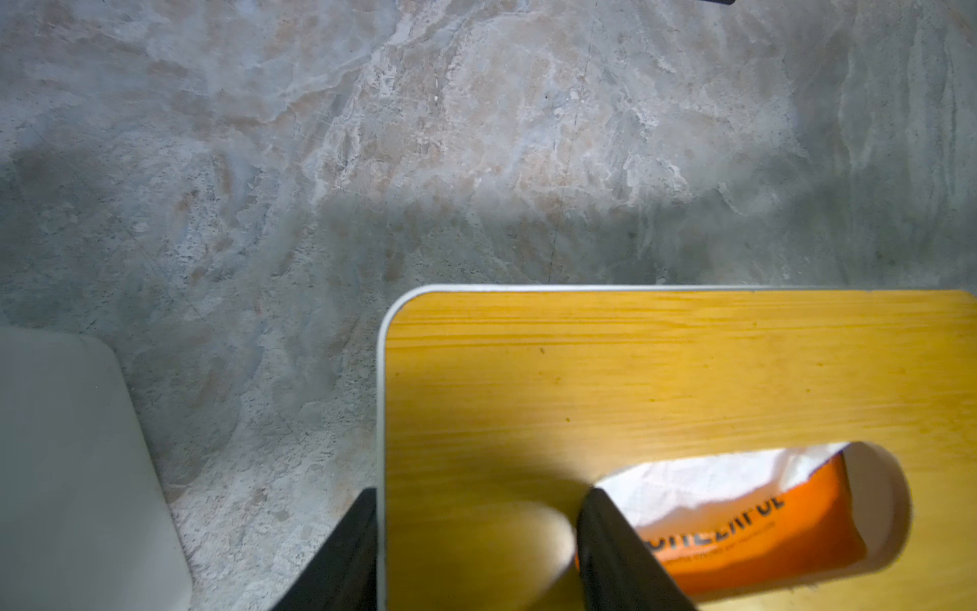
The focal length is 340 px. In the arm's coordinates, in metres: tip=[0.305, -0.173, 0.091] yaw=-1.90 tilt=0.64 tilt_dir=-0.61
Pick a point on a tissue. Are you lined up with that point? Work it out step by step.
Tissue: pixel (708, 487)
Where the gripper would land if lowered vertically: (482, 505)
Error right in the image ≈ 0.067 m
Error up in the image ≈ 0.003 m
Image right, in the arm's axes = (cos(yaw), sin(yaw)) = (cos(-1.90), sin(-1.90)) = (-0.323, -0.946)
Image up, in the arm's axes = (-sin(yaw), cos(yaw)) = (0.946, -0.323)
Move = error right × image right + error up × image up = 0.067 × (-0.323, -0.946) + 0.003 × (0.946, -0.323) = (-0.019, -0.064) m
New position = tip + move = (0.305, -0.173) + (-0.019, -0.064) = (0.286, -0.237) m
Distance to move = √((-0.019)² + (-0.064)²) = 0.067 m
Lined up (within 0.02 m)? 0.067 ≥ 0.02, so no
